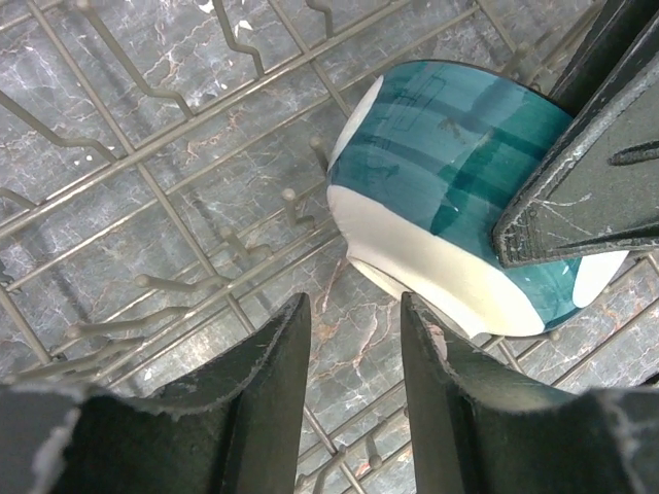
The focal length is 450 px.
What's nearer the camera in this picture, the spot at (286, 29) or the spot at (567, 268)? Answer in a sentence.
The nearer one is the spot at (567, 268).
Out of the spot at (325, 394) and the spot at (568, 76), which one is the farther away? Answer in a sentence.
That's the spot at (325, 394).
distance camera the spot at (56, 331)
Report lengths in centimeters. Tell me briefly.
About 26.3cm.
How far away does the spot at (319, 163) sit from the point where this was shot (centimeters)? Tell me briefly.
28.1cm from the camera.
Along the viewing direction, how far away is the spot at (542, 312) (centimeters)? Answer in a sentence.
It's 13.0cm away.
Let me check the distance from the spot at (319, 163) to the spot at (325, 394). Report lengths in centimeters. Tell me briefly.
Roughly 14.4cm.
